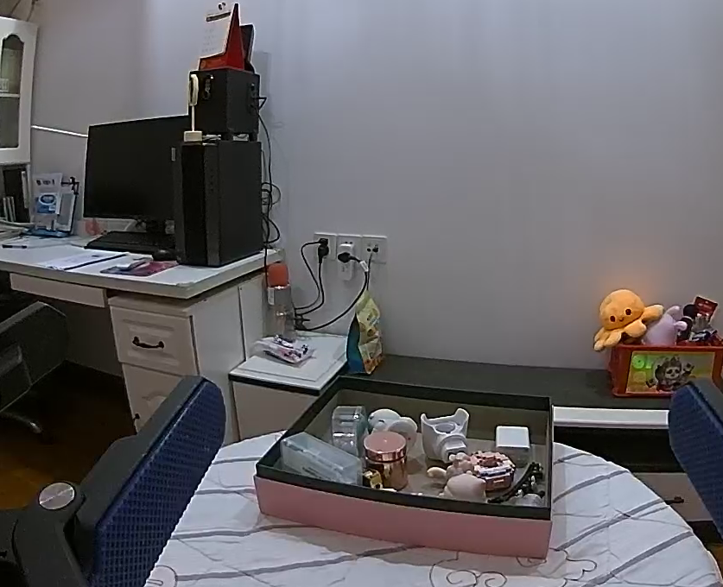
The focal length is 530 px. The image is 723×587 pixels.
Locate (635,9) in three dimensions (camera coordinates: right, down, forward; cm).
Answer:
(78.4, -82.4, 124.3)

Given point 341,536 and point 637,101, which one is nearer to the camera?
point 341,536

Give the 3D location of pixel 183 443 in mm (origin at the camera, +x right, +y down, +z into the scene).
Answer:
(-37, 31, 103)

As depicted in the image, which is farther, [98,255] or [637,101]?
[98,255]

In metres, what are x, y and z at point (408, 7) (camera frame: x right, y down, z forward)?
(0.122, -0.873, 1.462)

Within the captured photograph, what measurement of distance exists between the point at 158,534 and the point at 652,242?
158.2 centimetres

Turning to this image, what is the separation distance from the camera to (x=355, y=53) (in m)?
1.546

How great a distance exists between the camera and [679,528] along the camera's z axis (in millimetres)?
406

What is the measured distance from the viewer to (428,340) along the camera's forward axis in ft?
5.507

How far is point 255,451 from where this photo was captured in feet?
1.973

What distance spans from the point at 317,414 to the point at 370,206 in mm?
1101

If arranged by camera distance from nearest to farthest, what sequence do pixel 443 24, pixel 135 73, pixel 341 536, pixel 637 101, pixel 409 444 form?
1. pixel 341 536
2. pixel 409 444
3. pixel 637 101
4. pixel 443 24
5. pixel 135 73

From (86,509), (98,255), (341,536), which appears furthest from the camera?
(98,255)

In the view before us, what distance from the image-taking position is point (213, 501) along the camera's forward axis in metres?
0.503

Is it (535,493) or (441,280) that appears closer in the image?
(535,493)

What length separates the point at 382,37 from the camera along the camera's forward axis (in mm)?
1507

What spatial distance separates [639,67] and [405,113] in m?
0.721

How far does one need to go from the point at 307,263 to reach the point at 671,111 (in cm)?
122.9

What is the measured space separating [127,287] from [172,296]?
15.6cm

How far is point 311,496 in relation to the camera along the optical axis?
1.533 feet

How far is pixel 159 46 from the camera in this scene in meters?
1.782

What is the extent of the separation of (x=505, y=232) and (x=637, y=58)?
2.176ft

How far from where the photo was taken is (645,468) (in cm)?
117.0
